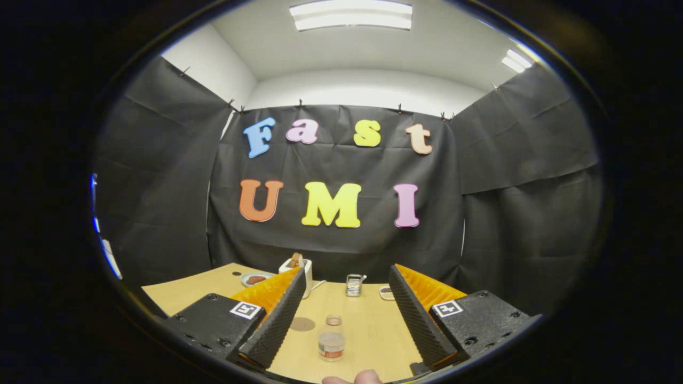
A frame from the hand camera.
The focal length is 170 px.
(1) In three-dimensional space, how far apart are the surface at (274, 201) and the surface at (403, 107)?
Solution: 1.375 meters.
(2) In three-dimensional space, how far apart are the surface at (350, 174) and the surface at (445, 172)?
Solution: 0.676 meters.
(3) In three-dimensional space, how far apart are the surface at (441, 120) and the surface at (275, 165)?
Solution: 1.395 meters.
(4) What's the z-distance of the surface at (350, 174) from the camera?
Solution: 1.101 meters.
